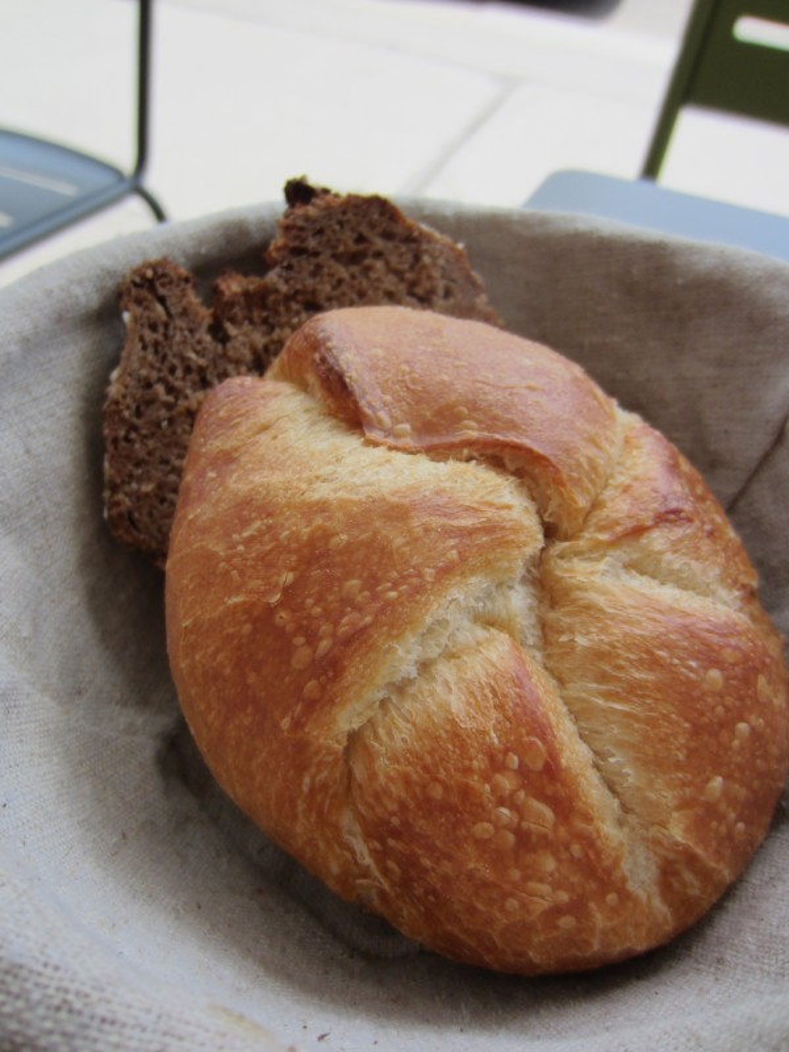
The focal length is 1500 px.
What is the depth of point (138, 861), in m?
0.252
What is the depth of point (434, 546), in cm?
23.7
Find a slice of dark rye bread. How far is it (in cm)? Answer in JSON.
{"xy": [254, 333], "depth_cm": 29.6}
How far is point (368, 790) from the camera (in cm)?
23.5
